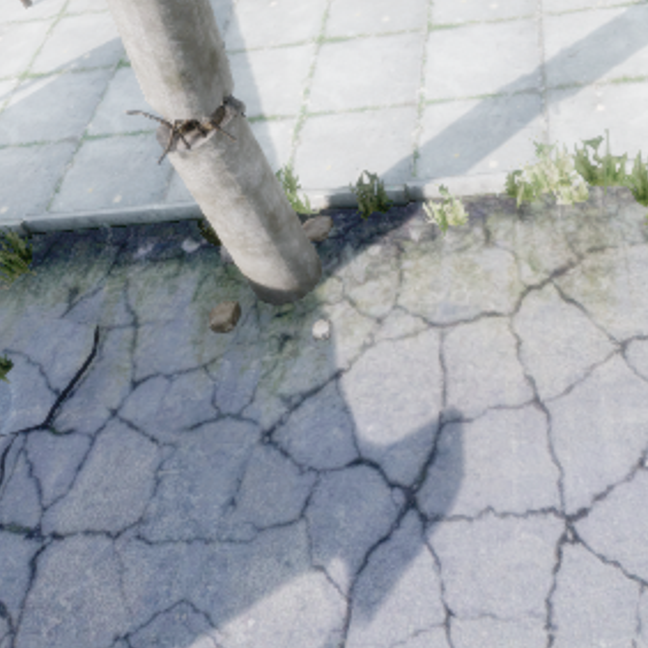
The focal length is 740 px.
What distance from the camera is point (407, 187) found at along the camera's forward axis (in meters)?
5.13

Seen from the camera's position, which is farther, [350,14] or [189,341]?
[350,14]

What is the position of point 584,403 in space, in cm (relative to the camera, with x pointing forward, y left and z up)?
(399, -148, -44)

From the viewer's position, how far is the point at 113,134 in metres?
6.71

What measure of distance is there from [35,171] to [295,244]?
3.06 metres

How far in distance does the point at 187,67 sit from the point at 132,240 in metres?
2.53

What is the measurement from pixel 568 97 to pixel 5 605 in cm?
488

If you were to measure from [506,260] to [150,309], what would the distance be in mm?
2483

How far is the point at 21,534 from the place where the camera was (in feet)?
15.5

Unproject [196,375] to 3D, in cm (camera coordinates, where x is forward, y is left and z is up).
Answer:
(497, 75, -30)

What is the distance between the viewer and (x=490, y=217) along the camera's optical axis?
493cm

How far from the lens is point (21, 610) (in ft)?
14.6

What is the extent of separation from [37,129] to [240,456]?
411 centimetres

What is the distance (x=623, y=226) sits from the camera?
454cm

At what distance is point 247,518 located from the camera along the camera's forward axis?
4.31m

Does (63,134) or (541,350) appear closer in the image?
(541,350)

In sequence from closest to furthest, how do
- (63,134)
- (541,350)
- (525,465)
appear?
(525,465), (541,350), (63,134)

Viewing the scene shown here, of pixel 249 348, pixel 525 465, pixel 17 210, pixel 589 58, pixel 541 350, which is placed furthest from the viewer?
pixel 17 210

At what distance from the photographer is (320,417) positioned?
14.8ft

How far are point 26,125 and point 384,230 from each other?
151 inches

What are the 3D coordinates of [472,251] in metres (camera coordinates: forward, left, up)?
(4.82, -1.02, 0.50)

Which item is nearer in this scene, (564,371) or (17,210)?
(564,371)

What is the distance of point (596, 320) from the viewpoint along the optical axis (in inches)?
167
